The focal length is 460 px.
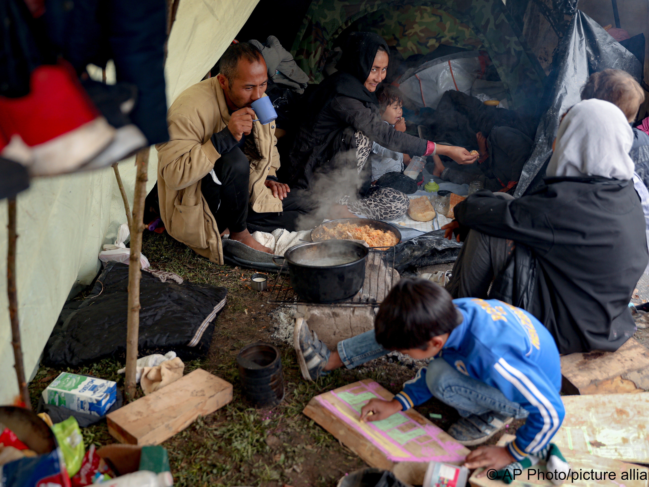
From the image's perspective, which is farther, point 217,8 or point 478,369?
point 217,8

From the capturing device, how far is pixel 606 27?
15.1ft

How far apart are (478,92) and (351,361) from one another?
482cm

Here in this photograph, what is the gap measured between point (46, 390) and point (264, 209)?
79.4 inches

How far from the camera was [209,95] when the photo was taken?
3.13 meters

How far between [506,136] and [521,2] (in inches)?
51.7

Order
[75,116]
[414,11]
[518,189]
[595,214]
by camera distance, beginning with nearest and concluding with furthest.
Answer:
[75,116] → [595,214] → [518,189] → [414,11]

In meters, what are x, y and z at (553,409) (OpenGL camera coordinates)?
(0.75, -0.55, -1.52)

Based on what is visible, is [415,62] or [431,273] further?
[415,62]

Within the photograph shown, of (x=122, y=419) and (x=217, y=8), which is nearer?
(x=122, y=419)

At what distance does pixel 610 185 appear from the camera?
2.02 meters

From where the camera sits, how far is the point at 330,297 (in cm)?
230

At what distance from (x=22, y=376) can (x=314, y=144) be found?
3042 mm

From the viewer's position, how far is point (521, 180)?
377 cm

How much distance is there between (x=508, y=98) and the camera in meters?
4.90

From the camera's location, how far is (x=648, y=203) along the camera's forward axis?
2.47m

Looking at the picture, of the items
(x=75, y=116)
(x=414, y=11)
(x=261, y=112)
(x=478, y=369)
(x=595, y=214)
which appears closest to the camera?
(x=75, y=116)

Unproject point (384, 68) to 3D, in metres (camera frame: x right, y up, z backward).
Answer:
(0.51, 1.49, -3.91)

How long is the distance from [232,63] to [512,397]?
259 centimetres

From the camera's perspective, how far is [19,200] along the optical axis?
193cm

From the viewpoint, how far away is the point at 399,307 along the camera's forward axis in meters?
1.56

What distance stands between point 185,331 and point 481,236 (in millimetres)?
1608

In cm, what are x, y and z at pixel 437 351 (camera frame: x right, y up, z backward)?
(40, -38, -163)
